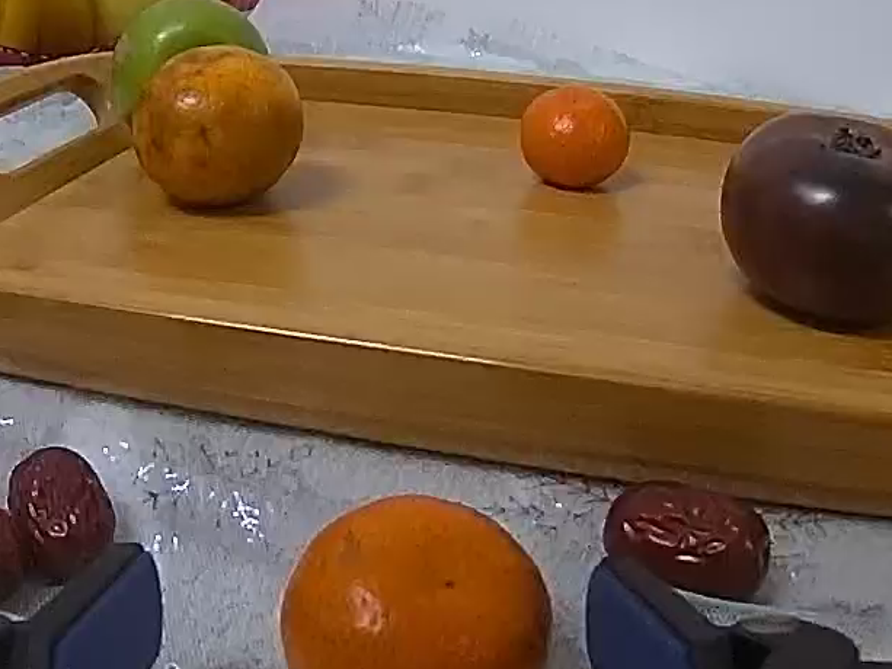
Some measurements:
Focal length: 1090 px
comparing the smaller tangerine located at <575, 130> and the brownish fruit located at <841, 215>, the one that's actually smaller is the smaller tangerine.
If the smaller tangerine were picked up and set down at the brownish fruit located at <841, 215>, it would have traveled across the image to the right.
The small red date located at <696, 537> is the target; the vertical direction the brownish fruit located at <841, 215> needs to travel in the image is down.
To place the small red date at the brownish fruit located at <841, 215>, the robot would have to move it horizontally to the right in the image.
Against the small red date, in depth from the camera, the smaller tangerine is farther.
